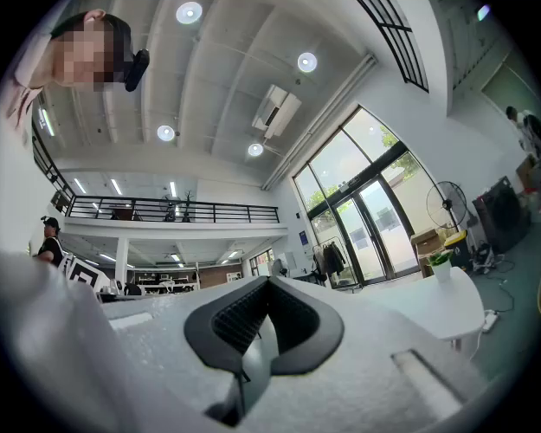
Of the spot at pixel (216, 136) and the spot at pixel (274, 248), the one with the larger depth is the spot at pixel (274, 248).
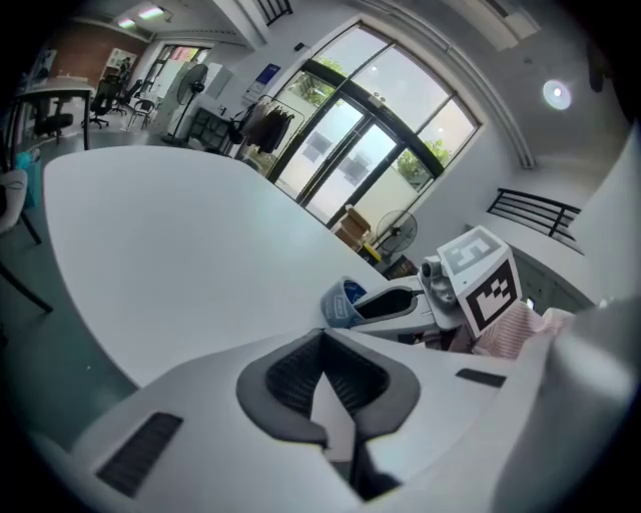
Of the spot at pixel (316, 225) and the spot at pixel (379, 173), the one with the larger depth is the spot at pixel (379, 173).
